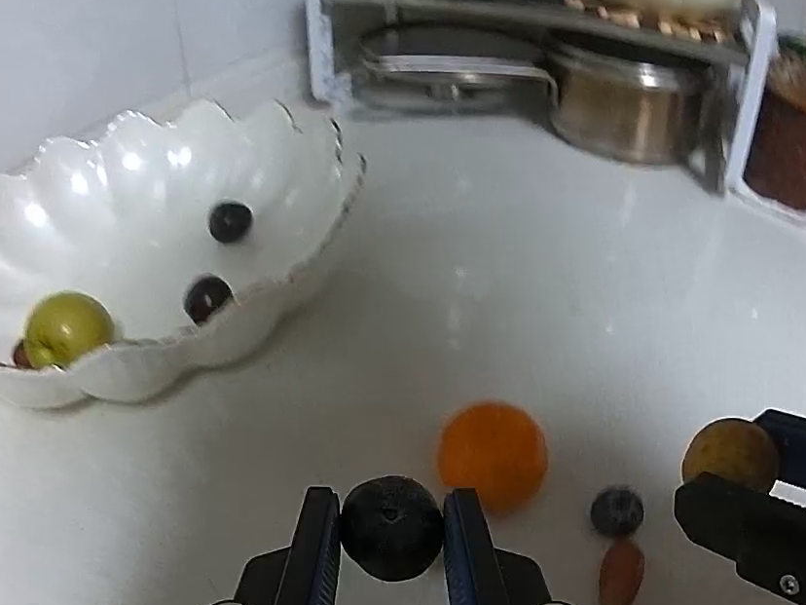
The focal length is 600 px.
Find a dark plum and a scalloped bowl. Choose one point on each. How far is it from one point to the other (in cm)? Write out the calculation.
Dark plum: pixel (391, 528), depth ≈ 11.5 cm
Scalloped bowl: pixel (126, 199), depth ≈ 40.6 cm
Offset in the image plane ≈ 24.7 cm
Depth offset = 40.6 − 11.5 = 29.1 cm
Total distance = √(offset in the image plane² + depth offset²) = √(24.7² + 29.1²) = 38.2 cm
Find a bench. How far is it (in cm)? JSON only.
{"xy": [544, 296], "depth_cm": 34.5}
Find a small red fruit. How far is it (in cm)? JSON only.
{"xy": [621, 573], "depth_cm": 20.4}
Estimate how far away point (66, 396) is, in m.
0.250
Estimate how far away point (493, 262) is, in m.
0.370
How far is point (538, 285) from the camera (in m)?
0.352
